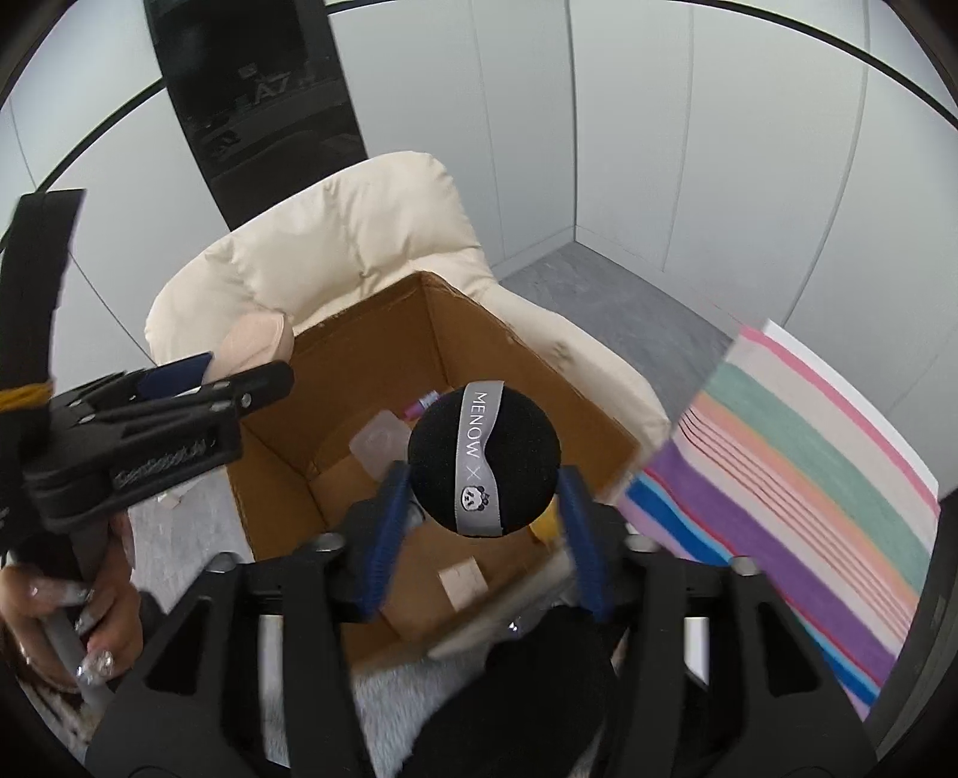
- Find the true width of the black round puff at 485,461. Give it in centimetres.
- approx. 5.0 centimetres
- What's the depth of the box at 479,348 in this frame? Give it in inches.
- approx. 14.9 inches
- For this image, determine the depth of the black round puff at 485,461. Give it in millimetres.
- approx. 107 millimetres
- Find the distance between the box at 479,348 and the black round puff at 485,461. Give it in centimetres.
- approx. 27.6 centimetres
